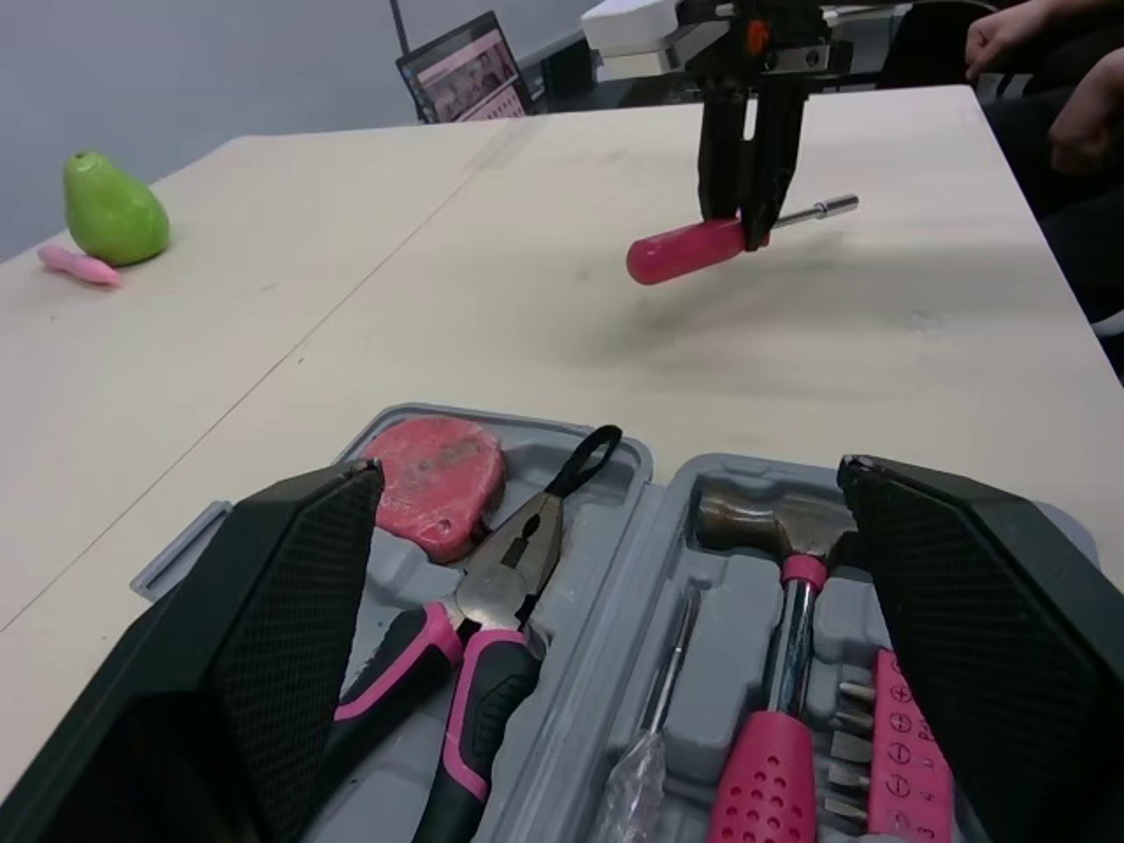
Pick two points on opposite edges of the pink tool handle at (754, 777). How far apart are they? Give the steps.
Physical size ≈ 2.0 cm
Edge pixels: (722, 777), (814, 777)
Size in the image = 814 − 722 = 92 px
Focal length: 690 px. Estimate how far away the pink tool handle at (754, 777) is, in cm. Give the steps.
Distance = focal length × physical size / size in the image = 690 × 2.0 / 92 = 15.0 cm
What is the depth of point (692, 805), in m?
0.16
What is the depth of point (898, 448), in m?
0.24
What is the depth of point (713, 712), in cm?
17.1
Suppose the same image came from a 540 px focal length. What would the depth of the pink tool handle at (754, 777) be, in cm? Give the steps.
Distance = focal length × physical size / size in the image = 540 × 2.0 / 92 = 11.7 cm
